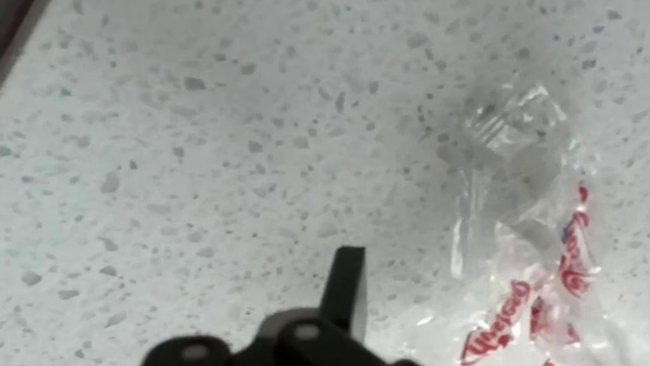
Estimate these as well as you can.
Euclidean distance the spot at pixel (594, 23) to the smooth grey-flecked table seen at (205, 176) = 12.3 cm.
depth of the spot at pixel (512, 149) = 19.1 cm.
